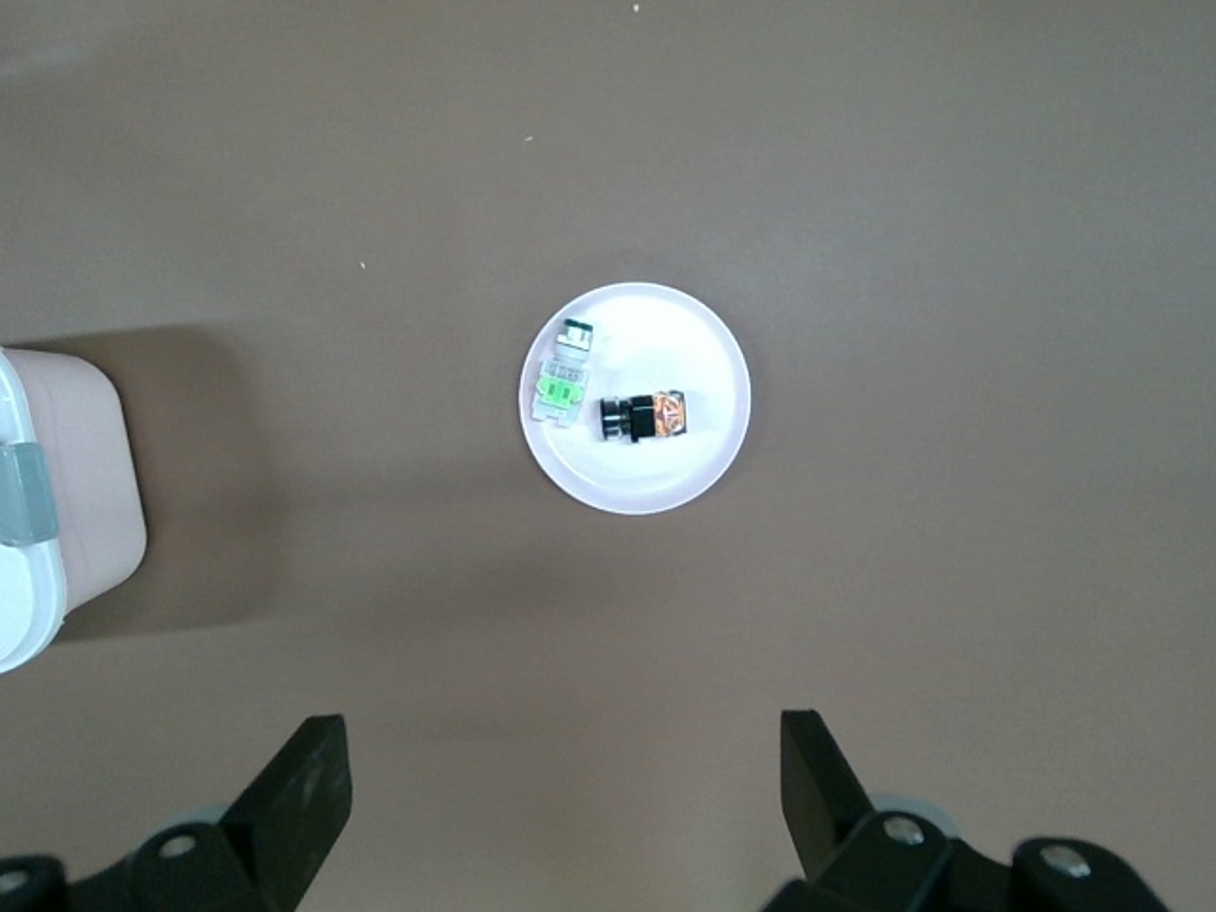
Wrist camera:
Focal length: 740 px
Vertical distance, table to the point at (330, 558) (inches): 0
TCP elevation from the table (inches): 18
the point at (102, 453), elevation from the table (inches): 2
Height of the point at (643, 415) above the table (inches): 1
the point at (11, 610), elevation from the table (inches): 6
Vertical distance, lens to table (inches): 24
